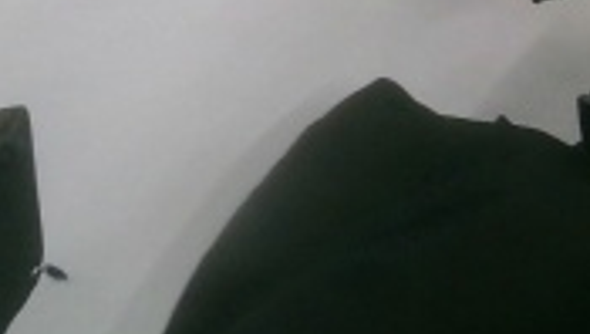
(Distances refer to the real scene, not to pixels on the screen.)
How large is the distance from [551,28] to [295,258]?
158 mm

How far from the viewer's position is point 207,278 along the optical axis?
19.2 centimetres

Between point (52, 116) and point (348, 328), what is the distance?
106mm

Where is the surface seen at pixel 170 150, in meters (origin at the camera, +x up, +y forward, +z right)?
(0.005, 0.216, -0.037)

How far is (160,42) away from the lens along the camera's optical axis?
238 mm

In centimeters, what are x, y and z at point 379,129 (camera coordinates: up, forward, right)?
(1.1, 22.0, 2.5)

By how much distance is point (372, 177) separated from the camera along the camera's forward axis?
0.210 metres

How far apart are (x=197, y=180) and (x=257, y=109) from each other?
0.033 meters

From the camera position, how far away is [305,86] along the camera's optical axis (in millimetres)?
242

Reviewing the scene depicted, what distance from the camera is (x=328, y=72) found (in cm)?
24.7

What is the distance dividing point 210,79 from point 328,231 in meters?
0.069

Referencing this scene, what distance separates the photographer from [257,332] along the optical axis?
0.170 m

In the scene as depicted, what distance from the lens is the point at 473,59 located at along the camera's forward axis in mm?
267

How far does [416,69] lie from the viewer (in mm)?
257

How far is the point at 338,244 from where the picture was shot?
19.3 cm

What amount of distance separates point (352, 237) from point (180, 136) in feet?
0.202

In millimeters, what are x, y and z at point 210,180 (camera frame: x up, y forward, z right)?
(-4, 214, -25)
